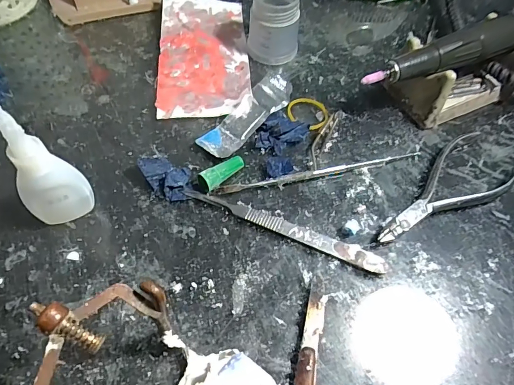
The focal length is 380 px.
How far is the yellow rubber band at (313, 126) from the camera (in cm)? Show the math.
Edges: (287, 114), (328, 114)
Real span ≈ 3.2 cm
Span in pixels = 328 − 287 = 41 px
Depth = focal length × real span ÷ span in pixels = 380 × 3.2 ÷ 41 = 29.7 cm
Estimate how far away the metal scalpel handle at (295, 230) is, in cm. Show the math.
Edges: (187, 188), (387, 270)
Real span ≈ 13.8 cm
Span in pixels = √((387 − 187)² + (270 − 188)²) = 216 px
Depth = focal length × real span ÷ span in pixels = 380 × 13.8 ÷ 216 = 24.3 cm
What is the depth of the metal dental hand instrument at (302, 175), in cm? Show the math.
Edges: (213, 192), (413, 156)
Real span ≈ 14.3 cm
Span in pixels = √((413 − 213)² + (192 − 156)²) = 203 px
Depth = focal length × real span ÷ span in pixels = 380 × 14.3 ÷ 203 = 26.8 cm
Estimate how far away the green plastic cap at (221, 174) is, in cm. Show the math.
Edges: (199, 185), (243, 160)
Real span ≈ 3.4 cm
Span in pixels = √((243 − 199)² + (185 − 160)²) = 51 px
Depth = focal length × real span ÷ span in pixels = 380 × 3.4 ÷ 51 = 25.3 cm
